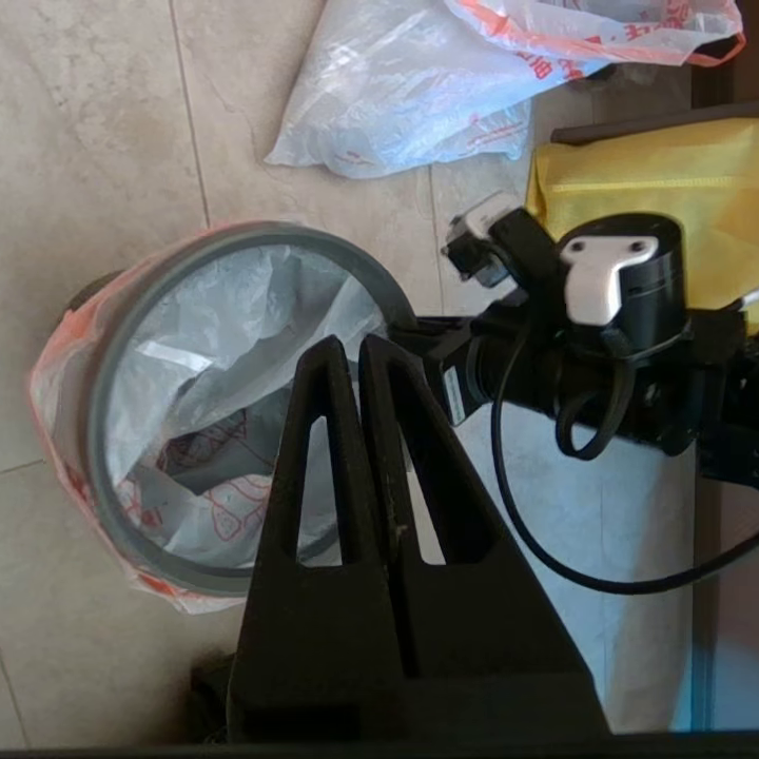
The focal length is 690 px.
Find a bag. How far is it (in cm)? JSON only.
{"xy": [537, 33], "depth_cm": 68.9}
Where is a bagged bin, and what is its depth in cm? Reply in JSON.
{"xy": [162, 372], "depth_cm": 43.2}
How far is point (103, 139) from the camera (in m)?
0.653
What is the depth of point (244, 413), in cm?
56.3
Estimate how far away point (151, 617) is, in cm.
76.2
